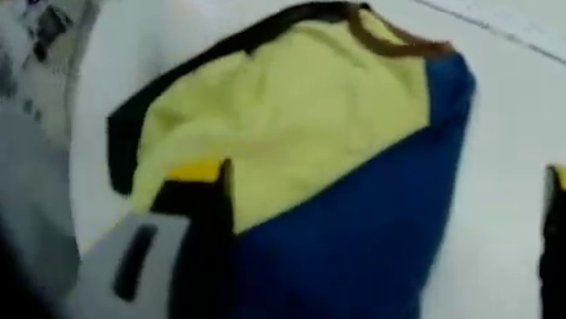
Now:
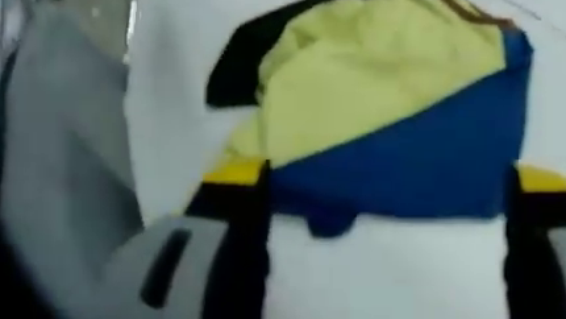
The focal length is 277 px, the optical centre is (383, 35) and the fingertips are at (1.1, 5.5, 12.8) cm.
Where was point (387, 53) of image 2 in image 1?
[278, 121]
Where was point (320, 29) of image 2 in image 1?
[189, 105]
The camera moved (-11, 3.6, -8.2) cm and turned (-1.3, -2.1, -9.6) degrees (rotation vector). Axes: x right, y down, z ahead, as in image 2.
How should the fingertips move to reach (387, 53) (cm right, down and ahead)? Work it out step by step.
Same point in image 1: (278, 121)
Lens distortion: too large to triangulate
Depth: about 31.0 cm
Right of the camera = (x - centre x) * depth / focal length = (387 - 383) * 31.0 / 277 = 0.4 cm
Down from the camera = (y - centre y) * depth / focal length = (53 - 35) * 31.0 / 277 = 2.0 cm
From the fingertips = (right, down, depth) - fingertips = (0.4, 2.0, 31.0) - (1.1, 5.5, 12.8) = (-0.7, -3.5, 18.2) cm
Between the fingers? no
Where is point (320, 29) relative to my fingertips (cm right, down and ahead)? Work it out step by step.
Same point in image 1: (189, 105)
Lens distortion: too large to triangulate
Depth: about 29.0 cm
Right of the camera = (x - centre x) * depth / focal length = (320 - 383) * 29.0 / 277 = -6.6 cm
Down from the camera = (y - centre y) * depth / focal length = (29 - 35) * 29.0 / 277 = -0.6 cm
From the fingertips = (right, down, depth) - fingertips = (-6.6, -0.6, 29.0) - (1.1, 5.5, 12.8) = (-7.7, -6.1, 16.2) cm
Between the fingers? no
